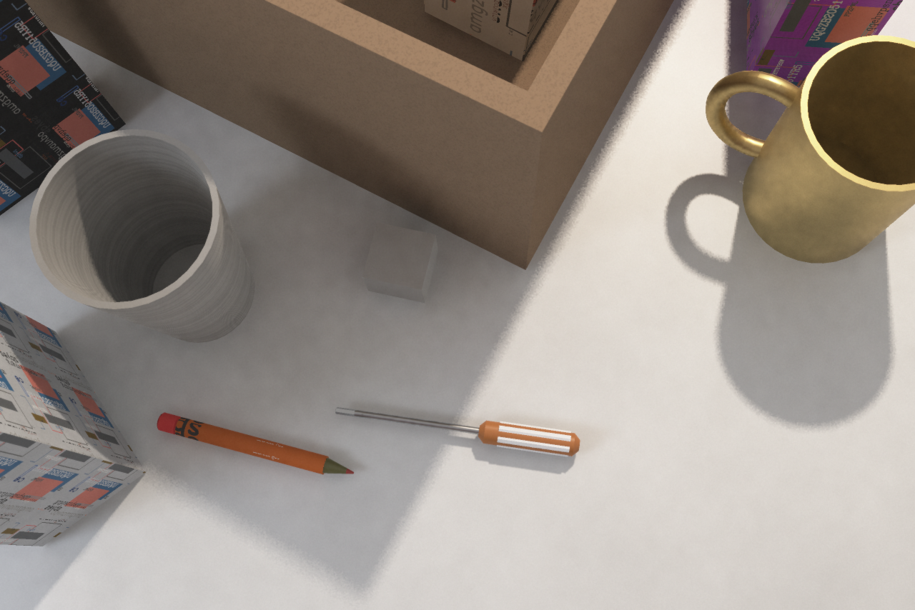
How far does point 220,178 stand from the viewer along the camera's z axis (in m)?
0.536

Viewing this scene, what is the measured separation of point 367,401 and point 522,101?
0.673ft

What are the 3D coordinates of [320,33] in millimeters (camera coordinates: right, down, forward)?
(-54, -107, 373)

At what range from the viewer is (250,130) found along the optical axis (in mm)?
541

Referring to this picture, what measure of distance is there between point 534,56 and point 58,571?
37.7 centimetres

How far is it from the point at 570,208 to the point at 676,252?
0.205ft

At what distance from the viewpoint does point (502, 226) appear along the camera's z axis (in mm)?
471

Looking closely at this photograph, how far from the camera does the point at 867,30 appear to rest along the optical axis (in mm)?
480

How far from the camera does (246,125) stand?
1.758 ft

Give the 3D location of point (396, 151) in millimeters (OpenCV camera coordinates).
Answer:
(-29, -73, 451)

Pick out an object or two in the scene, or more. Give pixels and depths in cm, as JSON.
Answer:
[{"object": "screwdriver", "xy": [493, 433], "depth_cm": 48.1}, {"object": "mug", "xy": [848, 129], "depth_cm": 51.2}]

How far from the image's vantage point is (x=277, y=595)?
475 millimetres

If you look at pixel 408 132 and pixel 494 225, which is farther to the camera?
pixel 494 225

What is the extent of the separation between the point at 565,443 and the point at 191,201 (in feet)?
0.729

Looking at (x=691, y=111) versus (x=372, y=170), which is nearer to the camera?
(x=372, y=170)

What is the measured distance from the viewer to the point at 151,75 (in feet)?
1.778

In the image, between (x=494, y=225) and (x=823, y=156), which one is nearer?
(x=823, y=156)

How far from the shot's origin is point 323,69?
0.405 metres
